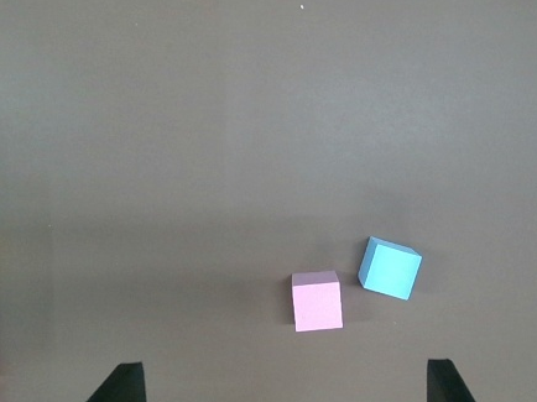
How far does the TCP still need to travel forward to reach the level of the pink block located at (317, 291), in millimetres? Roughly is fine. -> 431 mm
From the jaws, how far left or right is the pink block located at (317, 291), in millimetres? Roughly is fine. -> right: 13 mm
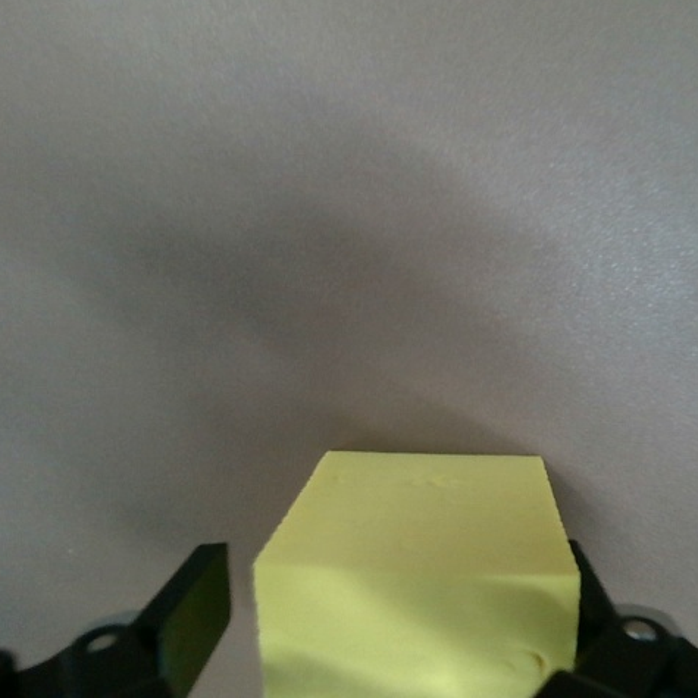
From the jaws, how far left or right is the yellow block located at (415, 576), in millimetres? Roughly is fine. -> right: 8 mm
